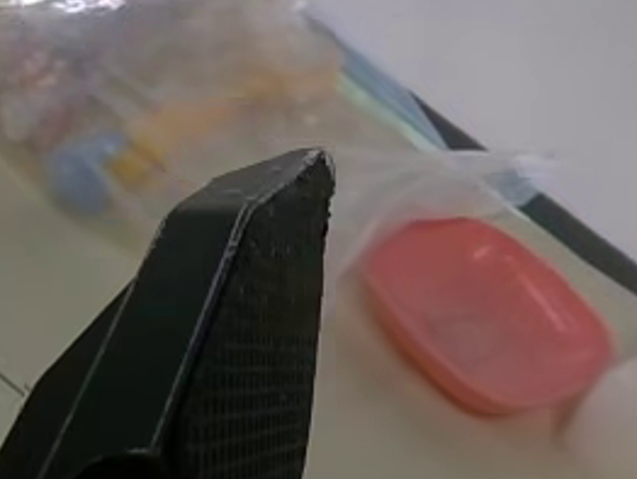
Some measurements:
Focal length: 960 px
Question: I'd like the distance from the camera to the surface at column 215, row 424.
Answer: 6.9 centimeters

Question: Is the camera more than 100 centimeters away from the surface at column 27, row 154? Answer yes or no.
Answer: No

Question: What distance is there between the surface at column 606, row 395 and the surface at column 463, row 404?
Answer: 7.6 centimeters

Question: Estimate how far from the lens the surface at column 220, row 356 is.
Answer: 7.0 centimeters

